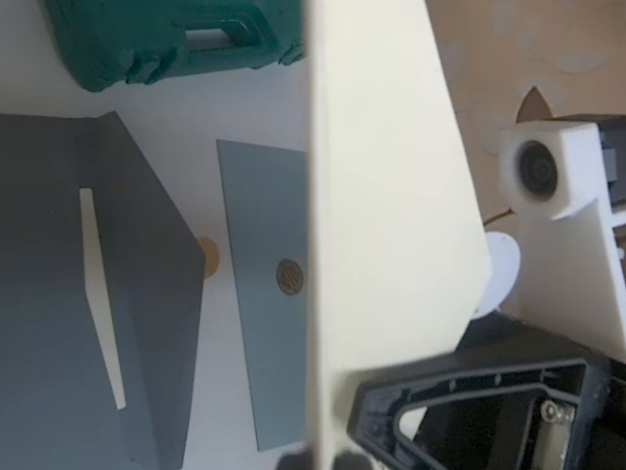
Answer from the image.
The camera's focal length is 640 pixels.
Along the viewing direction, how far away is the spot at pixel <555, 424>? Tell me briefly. Its depth is about 20.8 centimetres.
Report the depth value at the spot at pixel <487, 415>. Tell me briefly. Estimated at 20.9 centimetres.
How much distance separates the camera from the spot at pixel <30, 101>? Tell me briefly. The camera is 40.8 centimetres from the spot at pixel <30, 101>.
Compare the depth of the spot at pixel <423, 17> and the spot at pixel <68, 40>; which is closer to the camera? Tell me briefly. The nearer one is the spot at pixel <423, 17>.
